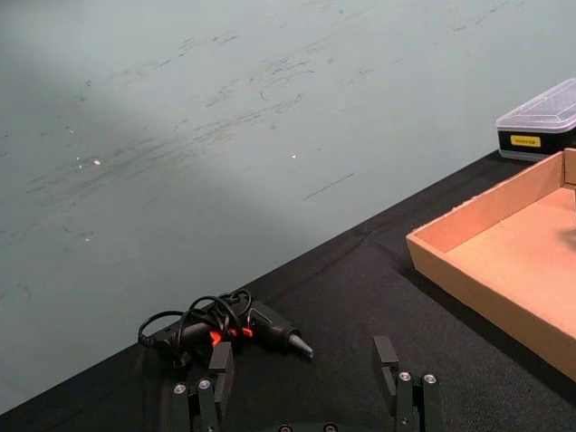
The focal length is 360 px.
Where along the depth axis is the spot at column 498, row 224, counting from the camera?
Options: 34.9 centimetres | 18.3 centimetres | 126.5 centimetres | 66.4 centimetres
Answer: 34.9 centimetres
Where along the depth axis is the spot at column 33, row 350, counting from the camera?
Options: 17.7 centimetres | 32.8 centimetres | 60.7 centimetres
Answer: 60.7 centimetres
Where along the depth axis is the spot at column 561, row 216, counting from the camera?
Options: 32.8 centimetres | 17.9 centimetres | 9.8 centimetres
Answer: 32.8 centimetres
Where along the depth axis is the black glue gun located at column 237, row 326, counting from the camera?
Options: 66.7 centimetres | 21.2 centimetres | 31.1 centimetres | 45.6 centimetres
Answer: 31.1 centimetres
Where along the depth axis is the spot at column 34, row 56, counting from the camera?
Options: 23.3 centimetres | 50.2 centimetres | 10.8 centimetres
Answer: 50.2 centimetres
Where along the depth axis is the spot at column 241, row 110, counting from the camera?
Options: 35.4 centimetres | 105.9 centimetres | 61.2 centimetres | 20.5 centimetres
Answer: 61.2 centimetres
